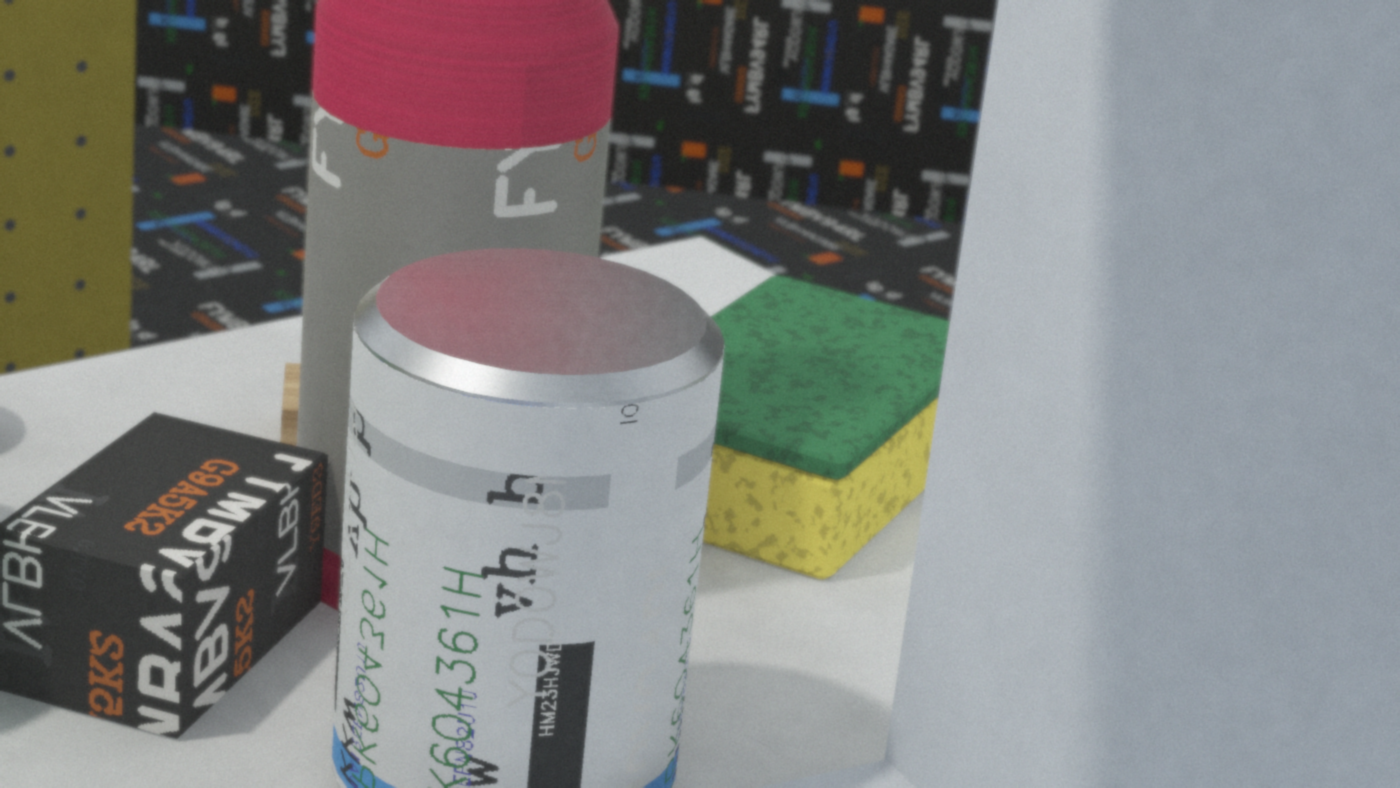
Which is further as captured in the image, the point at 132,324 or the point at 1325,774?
the point at 132,324

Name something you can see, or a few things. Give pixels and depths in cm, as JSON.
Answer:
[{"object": "box", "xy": [160, 572], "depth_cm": 55.4}, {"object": "can", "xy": [521, 523], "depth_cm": 50.2}]

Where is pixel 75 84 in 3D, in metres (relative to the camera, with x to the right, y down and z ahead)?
(-0.402, -0.199, 1.695)

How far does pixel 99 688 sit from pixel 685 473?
0.480ft

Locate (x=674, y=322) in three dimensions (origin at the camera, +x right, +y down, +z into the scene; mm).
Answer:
(-5, -14, 525)

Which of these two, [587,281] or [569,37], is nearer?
[587,281]

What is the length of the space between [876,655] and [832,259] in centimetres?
238.3

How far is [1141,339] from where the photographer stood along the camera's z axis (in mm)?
471

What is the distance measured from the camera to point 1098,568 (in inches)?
19.28

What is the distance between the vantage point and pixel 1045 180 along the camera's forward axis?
0.490 m

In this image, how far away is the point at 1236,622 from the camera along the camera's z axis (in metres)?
0.457

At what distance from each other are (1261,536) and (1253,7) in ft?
0.293

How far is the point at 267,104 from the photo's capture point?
317.2cm

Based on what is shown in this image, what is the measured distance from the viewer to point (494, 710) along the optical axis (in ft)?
1.702

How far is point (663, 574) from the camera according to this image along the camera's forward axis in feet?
1.713

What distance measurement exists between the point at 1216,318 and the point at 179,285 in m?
2.373

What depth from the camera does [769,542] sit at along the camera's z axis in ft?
2.198

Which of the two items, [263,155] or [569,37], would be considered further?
[263,155]
